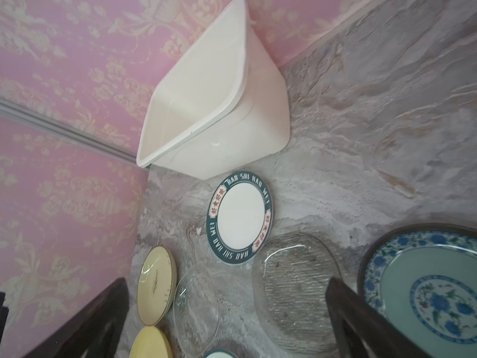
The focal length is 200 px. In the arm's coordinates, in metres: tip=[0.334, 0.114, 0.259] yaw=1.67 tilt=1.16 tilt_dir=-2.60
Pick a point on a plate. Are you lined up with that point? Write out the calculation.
Plate: at (238, 215)
Spot straight below the gripper: (365, 296)
Gap right in the picture ≈ -0.195 m
Gap up in the picture ≈ 0.140 m
Picture right, in the arm's axes = (cos(yaw), sin(yaw)) = (cos(1.67), sin(1.67)) = (-0.099, 0.995)
Picture up, in the arm's axes = (-sin(yaw), cos(yaw)) = (-0.995, -0.099)
Move = gap right × picture right + gap up × picture up = -0.195 × (-0.099, 0.995) + 0.140 × (-0.995, -0.099) = (-0.120, -0.208) m
New position = tip + move = (0.334, 0.114) + (-0.120, -0.208) = (0.214, -0.094) m
Distance to move = √((-0.120)² + (-0.208)²) = 0.240 m
Lined up (within 0.02 m)? 0.240 ≥ 0.02, so no
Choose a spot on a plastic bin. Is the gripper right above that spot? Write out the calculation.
Plastic bin: at (217, 118)
Spot straight below the gripper: (365, 296)
Gap right in the picture ≈ -0.087 m
Gap up in the picture ≈ 0.210 m
Picture right, in the arm's axes = (cos(yaw), sin(yaw)) = (cos(1.67), sin(1.67)) = (-0.099, 0.995)
Picture up, in the arm's axes = (-sin(yaw), cos(yaw)) = (-0.995, -0.099)
Move = gap right × picture right + gap up × picture up = -0.087 × (-0.099, 0.995) + 0.210 × (-0.995, -0.099) = (-0.200, -0.107) m
New position = tip + move = (0.334, 0.114) + (-0.200, -0.107) = (0.134, 0.007) m
Distance to move = √((-0.200)² + (-0.107)²) = 0.227 m
Lined up (within 0.02 m)? 0.227 ≥ 0.02, so no
